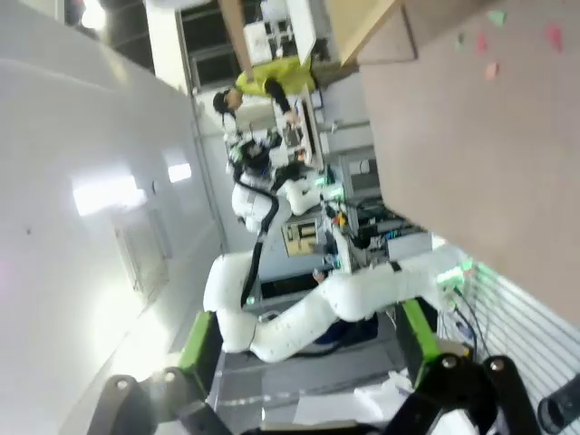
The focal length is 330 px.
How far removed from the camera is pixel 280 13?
4087 millimetres

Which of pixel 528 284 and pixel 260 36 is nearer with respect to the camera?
pixel 528 284

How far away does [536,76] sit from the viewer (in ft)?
0.905

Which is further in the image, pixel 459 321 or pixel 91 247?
pixel 91 247

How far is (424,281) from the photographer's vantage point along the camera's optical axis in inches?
32.95

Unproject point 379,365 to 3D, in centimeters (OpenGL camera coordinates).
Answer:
(104.6, -167.7, -350.2)

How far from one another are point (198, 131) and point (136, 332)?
12.108 feet

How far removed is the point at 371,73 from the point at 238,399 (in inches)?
136.91

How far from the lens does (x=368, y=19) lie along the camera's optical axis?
366mm

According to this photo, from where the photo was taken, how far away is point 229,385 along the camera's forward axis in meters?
3.445

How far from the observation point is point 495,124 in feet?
1.286

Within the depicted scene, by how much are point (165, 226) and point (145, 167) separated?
70.7 centimetres

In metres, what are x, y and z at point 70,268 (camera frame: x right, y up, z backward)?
(-1.477, -0.300, -1.815)

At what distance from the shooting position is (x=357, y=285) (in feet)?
2.730

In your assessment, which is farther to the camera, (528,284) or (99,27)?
(99,27)

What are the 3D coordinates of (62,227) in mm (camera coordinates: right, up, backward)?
(-1544, -21, -1816)

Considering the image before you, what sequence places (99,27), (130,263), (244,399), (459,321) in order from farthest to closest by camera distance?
(99,27) > (244,399) > (130,263) > (459,321)

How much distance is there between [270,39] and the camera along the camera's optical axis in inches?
179.65

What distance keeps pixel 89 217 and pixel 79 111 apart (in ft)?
2.925

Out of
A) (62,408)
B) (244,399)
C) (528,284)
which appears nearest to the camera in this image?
(528,284)

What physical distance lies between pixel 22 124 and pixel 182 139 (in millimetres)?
3168

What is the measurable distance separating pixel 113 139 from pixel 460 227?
118.51 inches

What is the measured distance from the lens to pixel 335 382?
335.6 cm
